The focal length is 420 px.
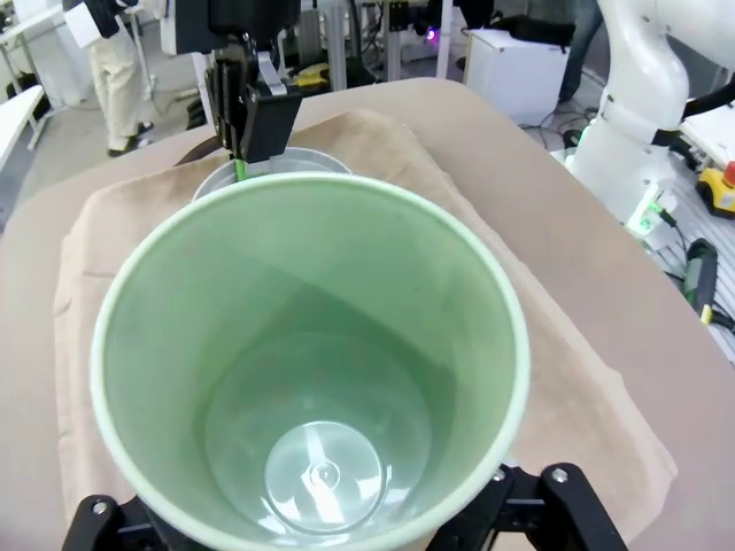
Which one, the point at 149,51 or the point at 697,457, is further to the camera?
the point at 149,51

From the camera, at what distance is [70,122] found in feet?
7.522

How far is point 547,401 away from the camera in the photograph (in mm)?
219

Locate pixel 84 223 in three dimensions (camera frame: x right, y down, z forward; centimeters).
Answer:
(-24.4, -5.4, 31.3)

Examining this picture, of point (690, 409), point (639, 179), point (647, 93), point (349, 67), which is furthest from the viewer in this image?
point (349, 67)

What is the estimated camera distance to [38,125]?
89.88 inches

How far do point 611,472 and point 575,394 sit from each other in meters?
0.052

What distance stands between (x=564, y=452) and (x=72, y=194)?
0.501 meters

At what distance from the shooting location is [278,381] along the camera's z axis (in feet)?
0.530

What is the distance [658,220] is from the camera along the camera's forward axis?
0.489 m

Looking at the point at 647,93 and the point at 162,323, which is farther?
the point at 647,93

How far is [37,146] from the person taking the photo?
7.068 feet

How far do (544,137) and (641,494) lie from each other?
215.8cm

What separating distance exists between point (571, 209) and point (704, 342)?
6.69 inches

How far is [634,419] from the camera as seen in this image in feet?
0.726

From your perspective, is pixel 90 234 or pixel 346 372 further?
pixel 90 234

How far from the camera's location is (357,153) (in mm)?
361

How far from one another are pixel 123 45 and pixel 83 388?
2042mm

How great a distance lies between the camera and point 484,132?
1.363 feet

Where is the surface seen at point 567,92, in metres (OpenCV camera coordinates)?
(1.235, -1.136, 2.070)

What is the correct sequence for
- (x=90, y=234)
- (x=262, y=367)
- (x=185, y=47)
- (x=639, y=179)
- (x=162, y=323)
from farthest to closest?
(x=639, y=179) → (x=90, y=234) → (x=185, y=47) → (x=262, y=367) → (x=162, y=323)

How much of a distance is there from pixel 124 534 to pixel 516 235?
1.056 feet

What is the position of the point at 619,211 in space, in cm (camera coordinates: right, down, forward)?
(36.2, -10.1, 49.5)
